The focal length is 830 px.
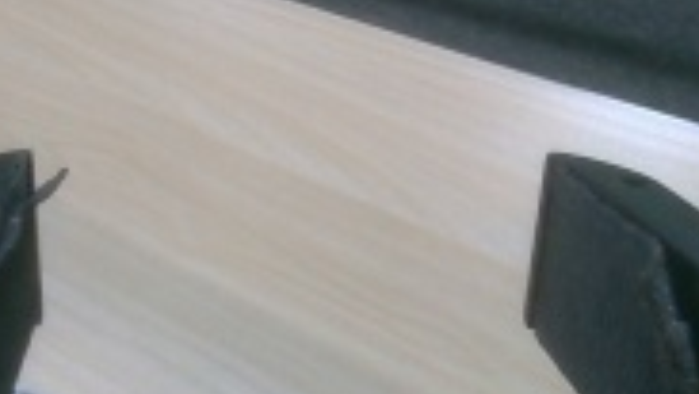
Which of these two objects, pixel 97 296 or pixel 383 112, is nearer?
pixel 97 296

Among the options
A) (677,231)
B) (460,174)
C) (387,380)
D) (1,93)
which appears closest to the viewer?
(677,231)

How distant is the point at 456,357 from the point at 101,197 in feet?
0.623

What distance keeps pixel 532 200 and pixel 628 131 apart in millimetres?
66

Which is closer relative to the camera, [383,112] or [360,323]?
[360,323]

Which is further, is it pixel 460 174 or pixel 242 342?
pixel 460 174

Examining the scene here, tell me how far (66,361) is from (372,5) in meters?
1.208

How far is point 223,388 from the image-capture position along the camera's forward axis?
0.347m

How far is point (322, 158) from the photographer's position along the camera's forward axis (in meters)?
0.426

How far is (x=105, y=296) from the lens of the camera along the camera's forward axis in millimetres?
376

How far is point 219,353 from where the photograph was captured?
35.7 cm

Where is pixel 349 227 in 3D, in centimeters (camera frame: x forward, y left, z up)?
(39.8, 0.1, -1.4)

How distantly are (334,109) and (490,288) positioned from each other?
0.132 meters

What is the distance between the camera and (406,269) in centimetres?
38.3

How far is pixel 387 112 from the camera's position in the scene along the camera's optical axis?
0.446 metres

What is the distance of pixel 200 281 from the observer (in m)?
0.380

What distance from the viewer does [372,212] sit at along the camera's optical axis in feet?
1.327

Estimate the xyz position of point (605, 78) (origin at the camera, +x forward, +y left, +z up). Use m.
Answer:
(1.351, -0.386, 0.184)

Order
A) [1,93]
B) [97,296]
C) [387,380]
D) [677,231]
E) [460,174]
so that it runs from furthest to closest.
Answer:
[1,93]
[460,174]
[97,296]
[387,380]
[677,231]

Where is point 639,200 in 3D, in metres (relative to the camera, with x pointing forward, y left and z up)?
(0.090, -0.029, 0.000)

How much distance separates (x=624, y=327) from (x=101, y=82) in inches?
16.63

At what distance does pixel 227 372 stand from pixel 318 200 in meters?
0.100

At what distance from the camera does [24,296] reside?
0.086m
